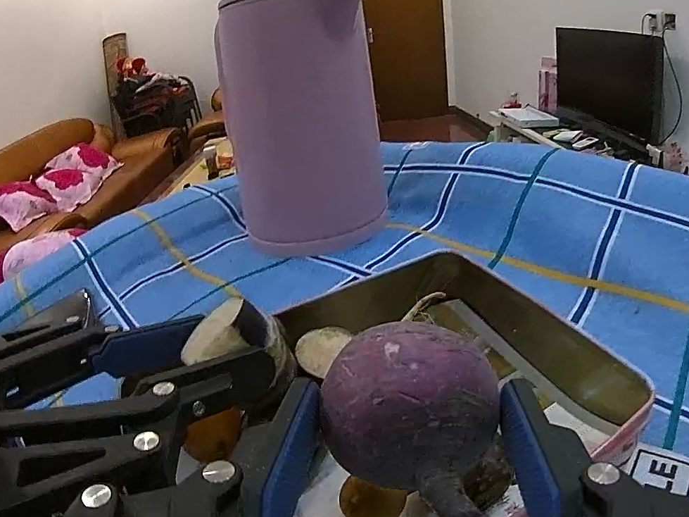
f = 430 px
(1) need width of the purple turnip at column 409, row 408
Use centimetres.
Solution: 4.6 cm
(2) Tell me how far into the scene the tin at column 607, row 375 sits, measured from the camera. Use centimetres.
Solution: 17.4 cm
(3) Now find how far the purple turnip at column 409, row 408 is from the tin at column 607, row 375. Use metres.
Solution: 0.115 m
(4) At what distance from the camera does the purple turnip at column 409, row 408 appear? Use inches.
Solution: 4.0 in
